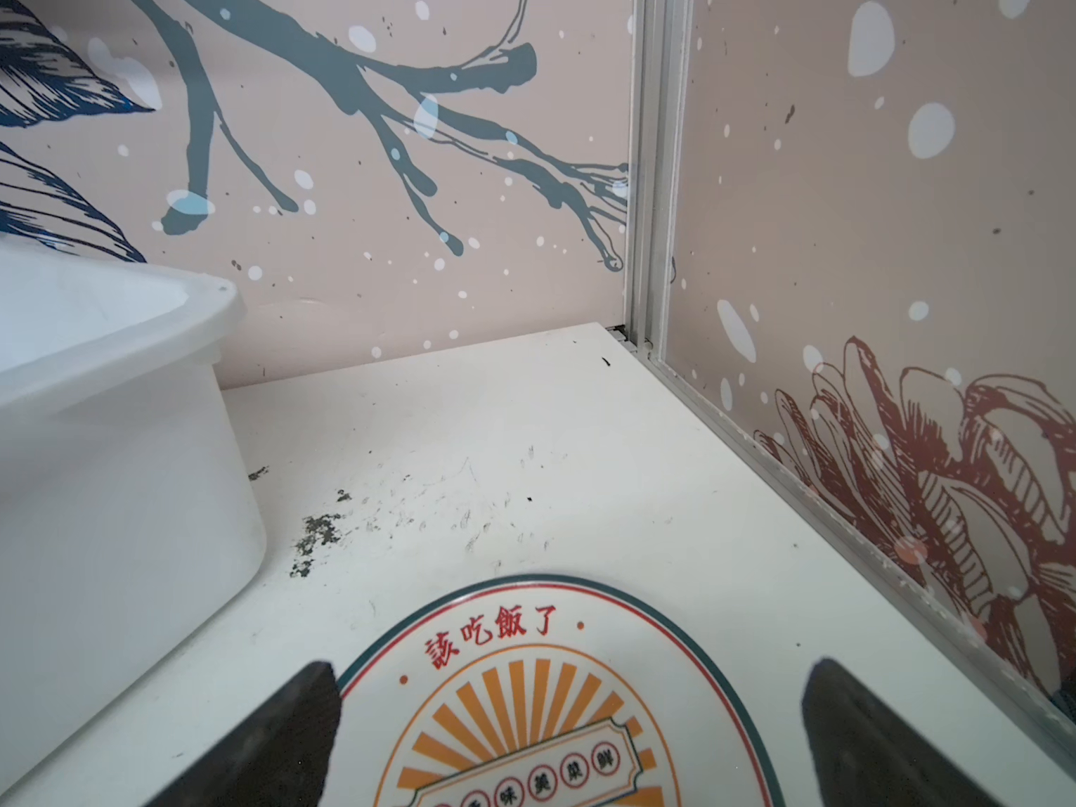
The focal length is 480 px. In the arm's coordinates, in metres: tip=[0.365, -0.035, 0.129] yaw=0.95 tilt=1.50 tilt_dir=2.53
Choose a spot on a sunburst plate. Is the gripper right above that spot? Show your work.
Sunburst plate: pixel (527, 727)
Where the gripper would land: below the picture
Offset right in the picture ≈ -0.020 m
Offset up in the picture ≈ 0.052 m
Picture right, in the arm's axes = (cos(yaw), sin(yaw)) = (cos(0.95), sin(0.95)) = (0.582, 0.813)
Picture up, in the arm's axes = (-sin(yaw), cos(yaw)) = (-0.813, 0.582)
Move = offset right × picture right + offset up × picture up = -0.020 × (0.582, 0.813) + 0.052 × (-0.813, 0.582) = (-0.054, 0.014) m
Target = tip + move = (0.365, -0.035) + (-0.054, 0.014) = (0.311, -0.021) m
Length of the move = √((-0.054)² + 0.014²) = 0.056 m
Lined up (within 0.02 m)? 0.056 ≥ 0.02, so no
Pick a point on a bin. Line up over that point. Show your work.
Bin: pixel (46, 435)
Where the gripper would land: below the picture
Offset right in the picture ≈ -0.169 m
Offset up in the picture ≈ 0.075 m
Picture right, in the arm's axes = (cos(yaw), sin(yaw)) = (cos(0.95), sin(0.95)) = (0.582, 0.813)
Picture up, in the arm's axes = (-sin(yaw), cos(yaw)) = (-0.813, 0.582)
Move = offset right × picture right + offset up × picture up = -0.169 × (0.582, 0.813) + 0.075 × (-0.813, 0.582) = (-0.159, -0.094) m
Target = tip + move = (0.365, -0.035) + (-0.159, -0.094) = (0.206, -0.129) m
Length of the move = √((-0.159)² + (-0.094)²) = 0.185 m
Lined up already (within 0.02 m)? 0.185 ≥ 0.02, so no
